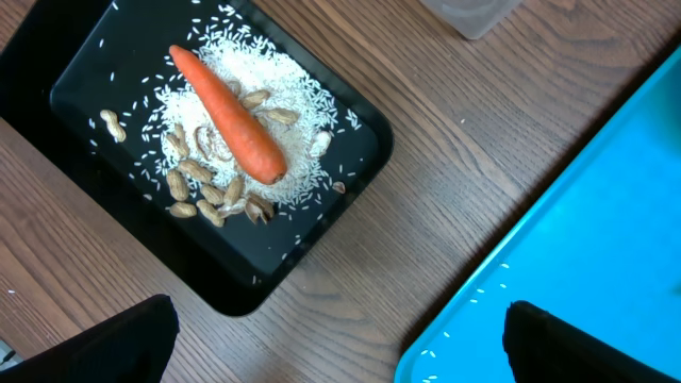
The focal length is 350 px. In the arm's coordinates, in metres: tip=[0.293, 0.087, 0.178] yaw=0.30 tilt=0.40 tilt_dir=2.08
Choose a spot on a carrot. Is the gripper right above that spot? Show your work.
Carrot: at (259, 155)
Going straight down, the gripper lands at: (360, 221)
Offset right in the picture ≈ -0.068 m
Offset up in the picture ≈ 0.050 m
Picture right, in the arm's axes = (cos(yaw), sin(yaw)) = (cos(0.30), sin(0.30)) = (0.955, 0.296)
Picture up, in the arm's axes = (-sin(yaw), cos(yaw)) = (-0.296, 0.955)
Move = offset right × picture right + offset up × picture up = -0.068 × (0.955, 0.296) + 0.050 × (-0.296, 0.955) = (-0.080, 0.028) m
Target = tip + move = (0.293, 0.087) + (-0.080, 0.028) = (0.213, 0.115) m
Length of the move = √((-0.080)² + 0.028²) = 0.085 m
Lined up (within 0.02 m)? 0.085 ≥ 0.02, so no
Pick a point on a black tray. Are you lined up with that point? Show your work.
Black tray: at (57, 88)
Going straight down, the gripper lands at: (360, 221)
Offset right in the picture ≈ -0.256 m
Offset up in the picture ≈ 0.107 m
Picture right, in the arm's axes = (cos(yaw), sin(yaw)) = (cos(0.30), sin(0.30)) = (0.955, 0.296)
Picture up, in the arm's axes = (-sin(yaw), cos(yaw)) = (-0.296, 0.955)
Move = offset right × picture right + offset up × picture up = -0.256 × (0.955, 0.296) + 0.107 × (-0.296, 0.955) = (-0.276, 0.026) m
Target = tip + move = (0.293, 0.087) + (-0.276, 0.026) = (0.017, 0.113) m
Length of the move = √((-0.276)² + 0.026²) = 0.277 m
Lined up (within 0.02 m)? 0.277 ≥ 0.02, so no
